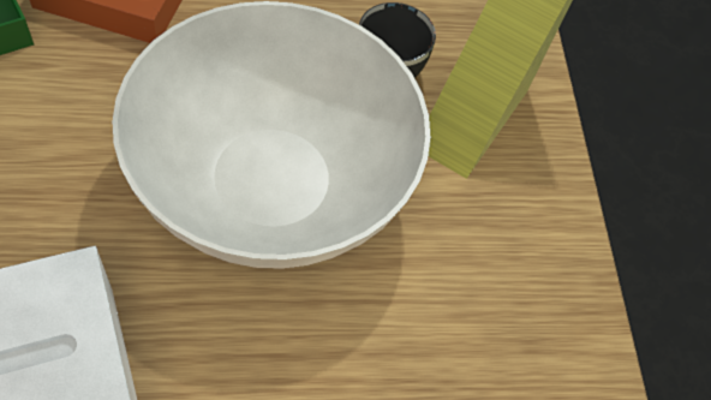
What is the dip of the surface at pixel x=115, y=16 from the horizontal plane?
89°
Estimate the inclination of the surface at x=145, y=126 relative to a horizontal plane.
59°
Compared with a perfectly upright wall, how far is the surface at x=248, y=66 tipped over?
38°
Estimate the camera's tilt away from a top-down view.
32°
